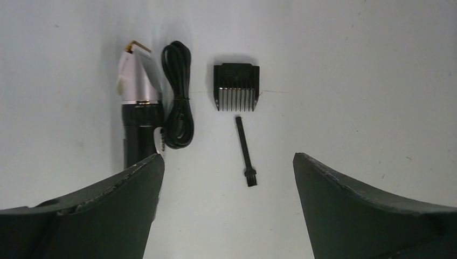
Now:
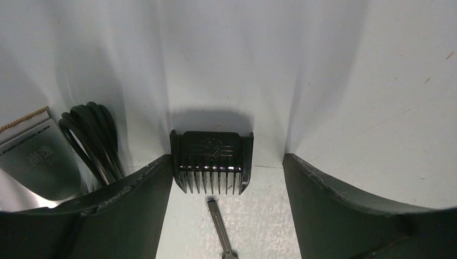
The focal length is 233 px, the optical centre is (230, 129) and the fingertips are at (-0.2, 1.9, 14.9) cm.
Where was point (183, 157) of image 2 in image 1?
[219, 80]
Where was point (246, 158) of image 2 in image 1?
[256, 81]
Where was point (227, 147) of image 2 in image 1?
[245, 73]
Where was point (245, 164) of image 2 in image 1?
[255, 85]
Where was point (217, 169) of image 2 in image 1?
[239, 88]
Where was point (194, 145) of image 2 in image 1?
[226, 71]
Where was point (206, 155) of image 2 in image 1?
[233, 78]
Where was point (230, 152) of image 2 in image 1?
[246, 76]
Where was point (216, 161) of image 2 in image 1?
[238, 83]
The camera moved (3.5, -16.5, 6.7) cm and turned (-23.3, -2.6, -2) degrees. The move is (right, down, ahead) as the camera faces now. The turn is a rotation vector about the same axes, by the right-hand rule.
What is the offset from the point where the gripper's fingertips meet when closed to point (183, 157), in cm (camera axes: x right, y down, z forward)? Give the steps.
Match in image 1: (219, 80)
Lens distortion: small
Corrected for the turn = (219, 80) rotated by (23.3, 2.6, 2) degrees = (233, -35)
Parallax in y = -35 - 157 = -192 px
Pixels from centre = -35 - 129 = -164 px
Depth = (focal length * move down - pixels from centre * move ahead) / parallax = (233 * (-16.5) - (-164) * 6.7) / (-192) = (-3844.5 - (-1098.8)) / (-192) = -2745.7 / (-192) = 14.3 cm
Right of the camera = (x - centre x) * depth / focal length = (183 - 230) * 14.3 / 233 = -2.9 cm
Down from the camera = (y - centre y) * depth / focal length = (157 - 129) * 14.3 / 233 = 1.7 cm
From the fingertips = (right, down, depth) - fingertips = (-2.9, 1.7, 14.3) - (-0.2, 1.9, 14.9) = (-2.7, -0.2, -0.6) cm
Would the fingertips close on that exact spot? maybe
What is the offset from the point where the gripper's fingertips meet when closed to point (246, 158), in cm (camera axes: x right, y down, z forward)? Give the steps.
Match in image 1: (256, 81)
Lens distortion: small
Corrected for the turn = (256, 81) rotated by (23.3, 2.6, 2) degrees = (277, -33)
Parallax in y = -33 - 158 = -191 px
Pixels from centre = -33 - 129 = -162 px
Depth = (focal length * move down - pixels from centre * move ahead) / parallax = (233 * (-16.5) - (-162) * 6.7) / (-191) = (-3844.5 - (-1085.4)) / (-191) = -2759.1 / (-191) = 14.4 cm
Right of the camera = (x - centre x) * depth / focal length = (246 - 230) * 14.4 / 233 = 1.0 cm
Down from the camera = (y - centre y) * depth / focal length = (158 - 129) * 14.4 / 233 = 1.8 cm
From the fingertips = (right, down, depth) - fingertips = (1.0, 1.8, 14.4) - (-0.2, 1.9, 14.9) = (1.2, -0.1, -0.5) cm
Would the fingertips close on that exact spot? yes
